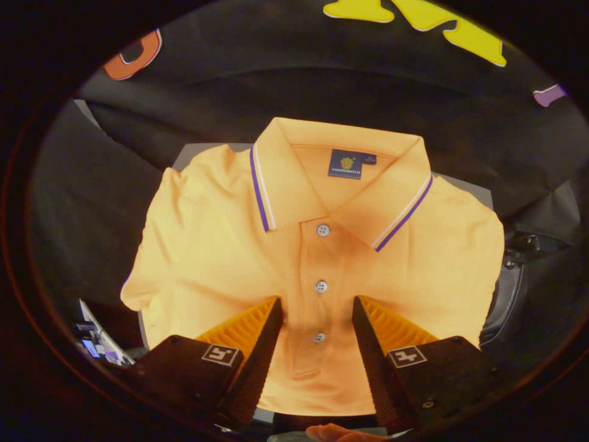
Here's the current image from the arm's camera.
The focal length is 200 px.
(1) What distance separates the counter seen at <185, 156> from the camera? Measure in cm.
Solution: 20.0 cm
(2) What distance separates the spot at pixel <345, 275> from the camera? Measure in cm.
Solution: 13.1 cm
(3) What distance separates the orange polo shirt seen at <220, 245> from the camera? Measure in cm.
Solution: 15.0 cm
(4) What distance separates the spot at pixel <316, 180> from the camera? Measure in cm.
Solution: 15.1 cm
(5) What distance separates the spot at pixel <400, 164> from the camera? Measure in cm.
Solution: 13.4 cm
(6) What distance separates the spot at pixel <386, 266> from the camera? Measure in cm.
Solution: 12.8 cm
